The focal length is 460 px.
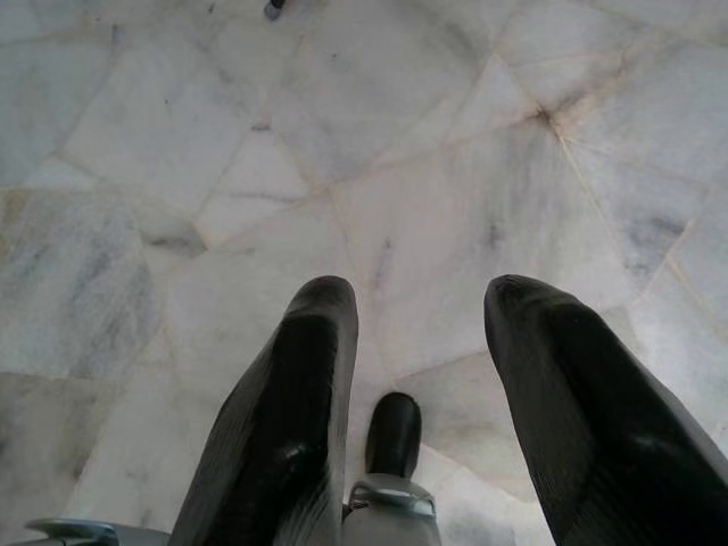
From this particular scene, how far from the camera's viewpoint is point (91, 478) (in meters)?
0.700

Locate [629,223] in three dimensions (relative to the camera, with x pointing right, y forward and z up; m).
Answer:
(0.395, 0.679, 0.068)

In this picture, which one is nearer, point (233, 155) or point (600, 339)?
point (600, 339)

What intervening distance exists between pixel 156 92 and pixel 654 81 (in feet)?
2.830

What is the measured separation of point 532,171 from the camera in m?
0.716

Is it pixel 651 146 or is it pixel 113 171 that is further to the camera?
pixel 113 171

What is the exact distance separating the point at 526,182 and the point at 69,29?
921 millimetres

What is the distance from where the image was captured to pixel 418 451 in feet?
2.070

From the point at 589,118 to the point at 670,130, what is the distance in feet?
0.390

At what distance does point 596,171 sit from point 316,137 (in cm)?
45.2

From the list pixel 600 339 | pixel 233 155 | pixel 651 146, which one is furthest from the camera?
pixel 233 155

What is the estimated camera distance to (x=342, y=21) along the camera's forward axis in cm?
84.5

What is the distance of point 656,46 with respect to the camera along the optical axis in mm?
745

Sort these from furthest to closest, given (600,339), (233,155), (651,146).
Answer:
(233,155), (651,146), (600,339)

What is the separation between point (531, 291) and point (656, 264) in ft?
2.288

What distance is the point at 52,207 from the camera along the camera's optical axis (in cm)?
83.4

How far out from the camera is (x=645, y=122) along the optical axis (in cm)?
71.3

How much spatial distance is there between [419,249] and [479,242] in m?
0.092

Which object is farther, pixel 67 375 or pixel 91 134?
pixel 91 134

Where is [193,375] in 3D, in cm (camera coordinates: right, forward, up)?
(-26.5, 71.5, -16.6)

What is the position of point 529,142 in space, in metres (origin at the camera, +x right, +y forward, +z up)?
(0.263, 0.727, 0.201)

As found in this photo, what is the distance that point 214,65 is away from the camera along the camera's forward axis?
0.853 meters

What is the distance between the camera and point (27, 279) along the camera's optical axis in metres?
0.800
